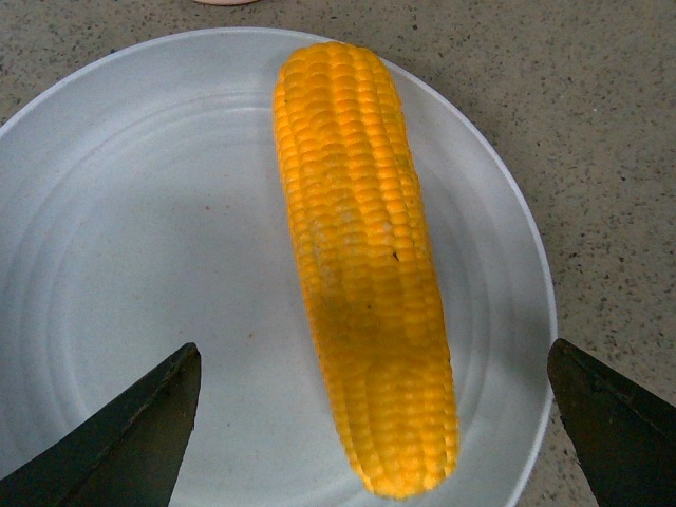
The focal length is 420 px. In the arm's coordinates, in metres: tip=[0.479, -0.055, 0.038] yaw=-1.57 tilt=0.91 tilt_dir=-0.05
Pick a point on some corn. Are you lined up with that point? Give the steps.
Corn: pixel (357, 226)
Where the gripper would land if it went straight down: (356, 367)
Gap right in the image ≈ -0.001 m
Gap up in the image ≈ 0.042 m
Image right, in the arm's axes = (cos(yaw), sin(yaw)) = (cos(-1.57), sin(-1.57)) = (0.001, -1.000)
Image up, in the arm's axes = (-sin(yaw), cos(yaw)) = (1.000, 0.001)
Move = gap right × image right + gap up × image up = -0.001 × (0.001, -1.000) + 0.042 × (1.000, 0.001) = (0.042, 0.001) m
New position = tip + move = (0.479, -0.055) + (0.042, 0.001) = (0.521, -0.054) m
Length of the move = √(0.042² + 0.001²) = 0.042 m
Lined up (within 0.02 m)? 0.042 ≥ 0.02, so no
